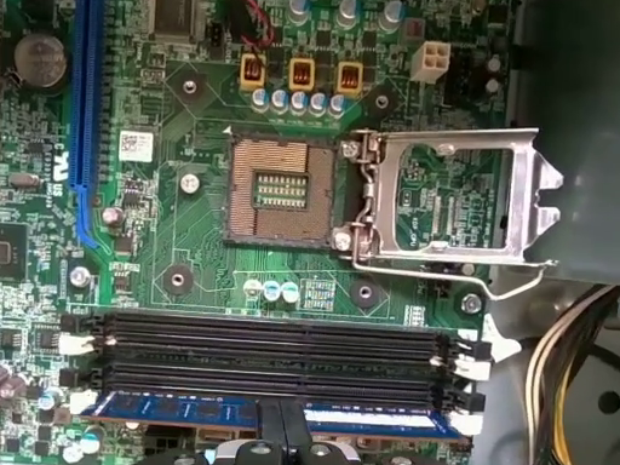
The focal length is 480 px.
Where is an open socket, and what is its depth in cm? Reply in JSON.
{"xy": [281, 189], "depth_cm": 18.6}
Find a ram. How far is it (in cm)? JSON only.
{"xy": [235, 411], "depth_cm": 17.8}
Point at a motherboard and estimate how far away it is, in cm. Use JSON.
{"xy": [161, 244], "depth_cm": 18.9}
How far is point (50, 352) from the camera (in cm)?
19.2
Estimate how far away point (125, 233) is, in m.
0.188
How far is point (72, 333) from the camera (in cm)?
17.3
